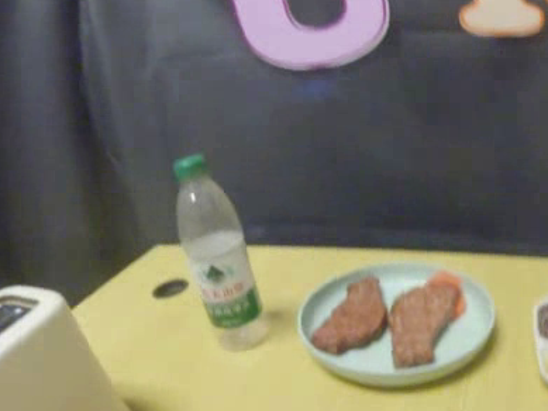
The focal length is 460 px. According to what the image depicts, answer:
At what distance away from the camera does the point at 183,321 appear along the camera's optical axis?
56.6 cm

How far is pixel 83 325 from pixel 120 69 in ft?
1.88

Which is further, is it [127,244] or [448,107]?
[127,244]

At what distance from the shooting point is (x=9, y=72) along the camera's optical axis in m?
0.77

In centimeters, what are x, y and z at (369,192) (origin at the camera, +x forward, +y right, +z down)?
(75.3, 15.5, -2.9)

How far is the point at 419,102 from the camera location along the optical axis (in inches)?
25.70

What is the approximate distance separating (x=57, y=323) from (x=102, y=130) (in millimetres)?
690

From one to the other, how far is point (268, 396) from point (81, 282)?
2.030 feet

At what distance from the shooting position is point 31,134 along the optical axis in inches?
31.72

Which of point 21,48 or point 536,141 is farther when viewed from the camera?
point 21,48

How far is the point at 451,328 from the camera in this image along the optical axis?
1.409 feet

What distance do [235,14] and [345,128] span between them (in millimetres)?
303

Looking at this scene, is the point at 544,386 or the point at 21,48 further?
the point at 21,48

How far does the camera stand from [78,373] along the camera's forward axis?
0.33 metres

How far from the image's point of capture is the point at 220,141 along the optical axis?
846 millimetres

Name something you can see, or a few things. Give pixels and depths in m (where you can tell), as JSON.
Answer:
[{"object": "pale blue plate", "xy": [396, 365], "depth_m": 0.391}, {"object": "water bottle", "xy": [217, 252]}]

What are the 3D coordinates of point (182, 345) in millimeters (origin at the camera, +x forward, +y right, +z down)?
(514, -111, 184)

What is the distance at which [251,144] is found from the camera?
0.82m
